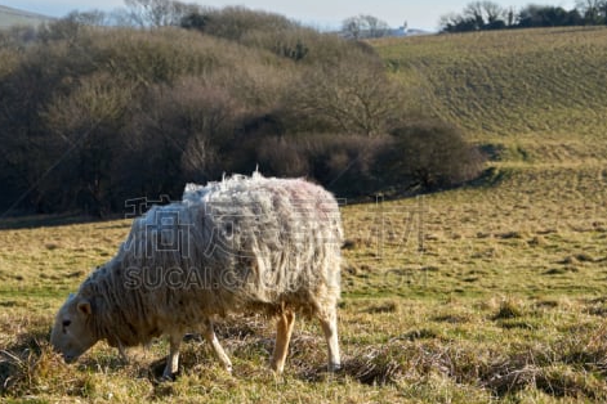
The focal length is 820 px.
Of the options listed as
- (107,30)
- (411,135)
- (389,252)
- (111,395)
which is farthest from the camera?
(107,30)

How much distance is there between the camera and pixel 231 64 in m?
56.3

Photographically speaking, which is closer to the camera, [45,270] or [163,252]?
[163,252]

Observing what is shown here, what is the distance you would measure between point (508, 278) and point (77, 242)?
712 inches

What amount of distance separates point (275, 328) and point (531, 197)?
107 feet

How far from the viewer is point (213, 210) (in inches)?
349

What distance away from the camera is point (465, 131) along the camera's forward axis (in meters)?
61.0

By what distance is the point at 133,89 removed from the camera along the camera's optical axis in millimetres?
53490

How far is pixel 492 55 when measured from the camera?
266 ft

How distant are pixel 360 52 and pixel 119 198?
28.2 m

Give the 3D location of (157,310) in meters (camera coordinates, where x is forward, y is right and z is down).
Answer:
(9.01, -1.61, 1.20)

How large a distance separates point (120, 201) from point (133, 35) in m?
15.1

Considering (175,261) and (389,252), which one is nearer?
(175,261)

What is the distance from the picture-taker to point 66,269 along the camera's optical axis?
75.5 feet

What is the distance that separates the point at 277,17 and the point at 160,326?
6978cm

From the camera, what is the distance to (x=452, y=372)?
8164mm

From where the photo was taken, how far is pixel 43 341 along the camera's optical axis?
9.18 m

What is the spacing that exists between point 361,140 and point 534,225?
63.7ft

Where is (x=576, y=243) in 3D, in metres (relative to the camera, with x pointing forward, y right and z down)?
(24.35, 7.98, 1.24)

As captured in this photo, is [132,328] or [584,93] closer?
[132,328]

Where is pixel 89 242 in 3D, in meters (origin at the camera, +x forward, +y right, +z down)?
(30.94, -8.11, 1.54)

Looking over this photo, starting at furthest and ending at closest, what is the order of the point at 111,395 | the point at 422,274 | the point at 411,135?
the point at 411,135 → the point at 422,274 → the point at 111,395

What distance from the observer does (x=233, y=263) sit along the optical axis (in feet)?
28.5
